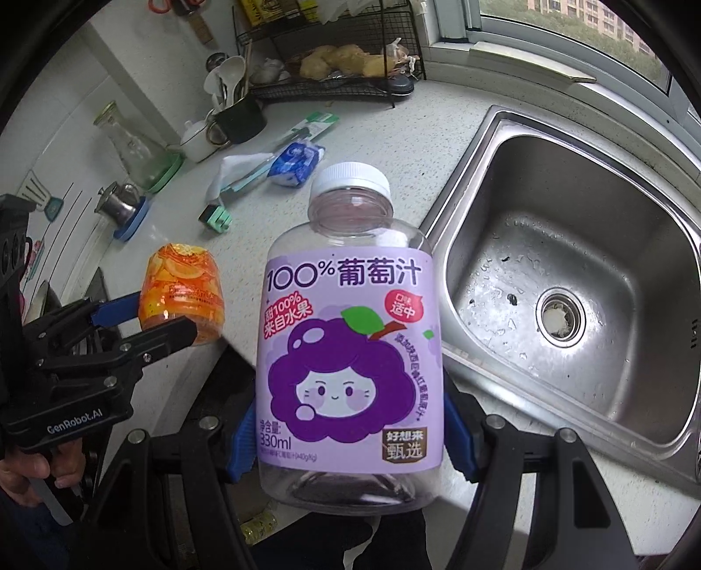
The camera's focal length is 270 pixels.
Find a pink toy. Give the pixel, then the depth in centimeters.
Pink toy not visible.
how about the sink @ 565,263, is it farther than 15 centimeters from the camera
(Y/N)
Y.
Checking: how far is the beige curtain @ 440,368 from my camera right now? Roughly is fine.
Not in the image.
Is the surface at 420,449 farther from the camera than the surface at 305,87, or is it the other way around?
The surface at 305,87.
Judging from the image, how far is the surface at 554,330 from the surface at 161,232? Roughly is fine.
About 69 centimeters.
